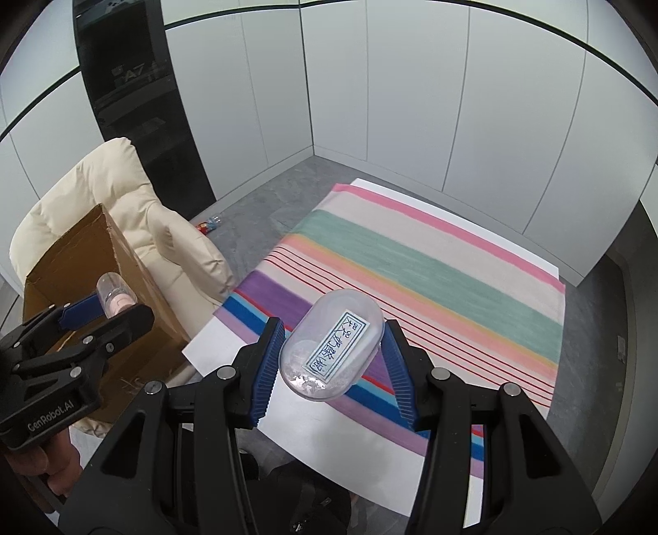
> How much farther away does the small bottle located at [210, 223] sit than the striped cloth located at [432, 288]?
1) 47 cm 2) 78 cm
2
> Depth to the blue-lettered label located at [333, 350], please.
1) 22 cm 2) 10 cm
2
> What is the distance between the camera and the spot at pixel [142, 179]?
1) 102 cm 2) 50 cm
2
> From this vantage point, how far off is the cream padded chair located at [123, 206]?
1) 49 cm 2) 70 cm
1
